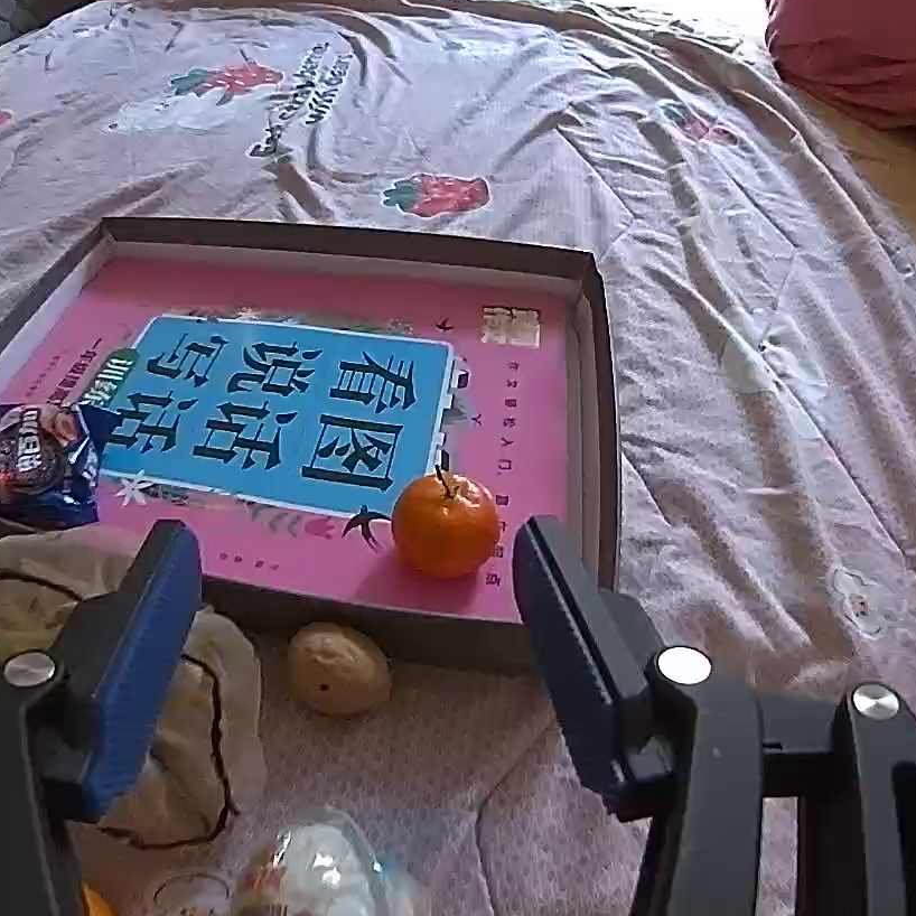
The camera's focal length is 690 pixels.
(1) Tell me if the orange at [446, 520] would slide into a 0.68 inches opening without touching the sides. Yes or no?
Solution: No.
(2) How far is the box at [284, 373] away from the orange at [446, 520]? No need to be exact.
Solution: Around 5 inches, point to point.
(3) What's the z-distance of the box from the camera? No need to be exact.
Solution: That's 13 inches.
